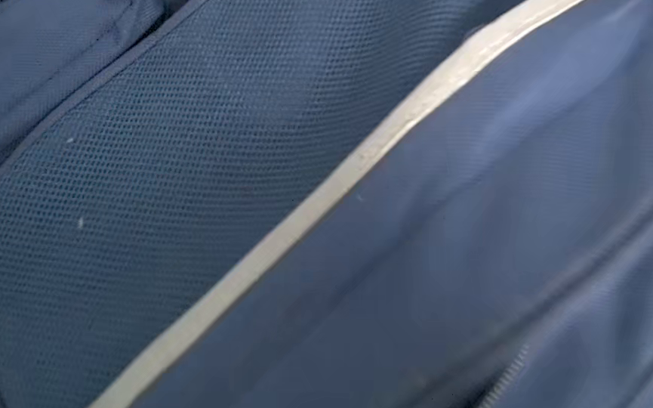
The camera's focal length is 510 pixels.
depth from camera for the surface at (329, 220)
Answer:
16.1 cm.
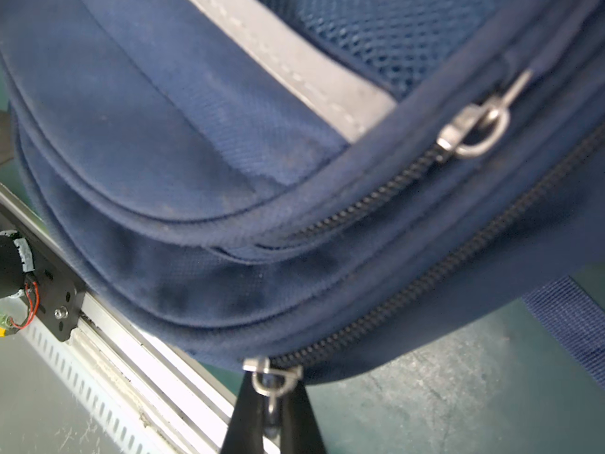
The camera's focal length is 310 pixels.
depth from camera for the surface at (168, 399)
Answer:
27.7 cm.
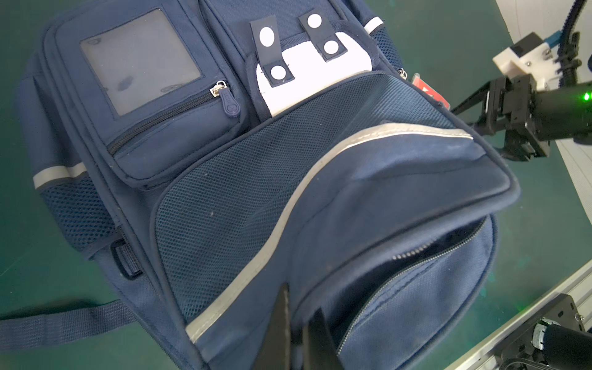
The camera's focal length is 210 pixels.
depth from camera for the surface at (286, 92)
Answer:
19.3 cm.
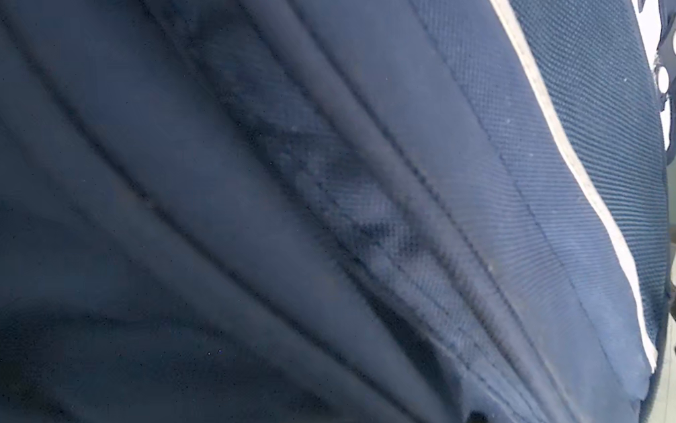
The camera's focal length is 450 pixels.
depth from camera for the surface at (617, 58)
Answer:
11.4 cm.
